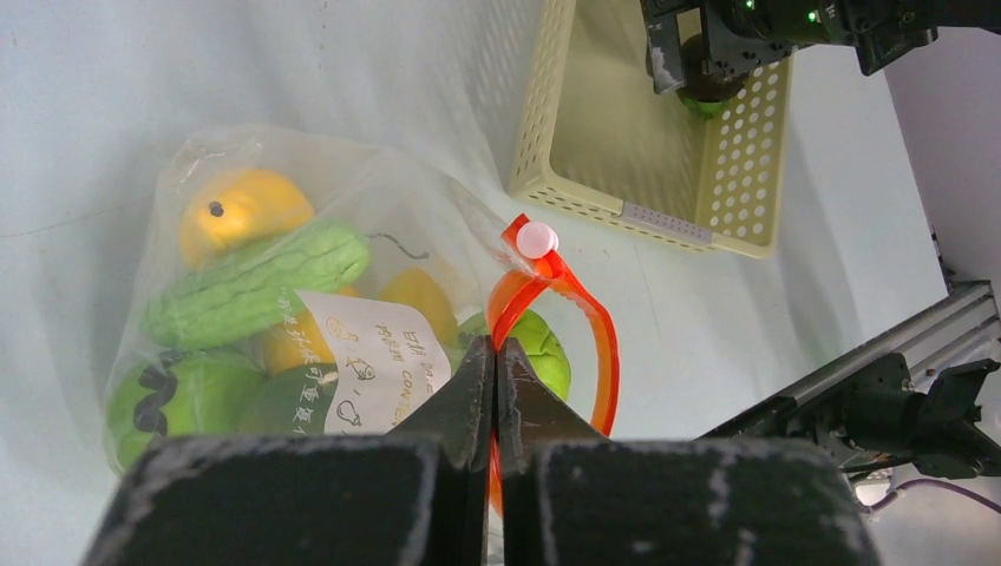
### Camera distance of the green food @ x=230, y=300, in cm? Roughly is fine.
26

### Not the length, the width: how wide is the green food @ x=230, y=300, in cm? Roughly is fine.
5

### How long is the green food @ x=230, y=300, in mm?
126

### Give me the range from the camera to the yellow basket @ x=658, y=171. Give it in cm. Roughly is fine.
46

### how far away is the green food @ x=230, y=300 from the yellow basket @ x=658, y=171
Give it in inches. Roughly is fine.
14

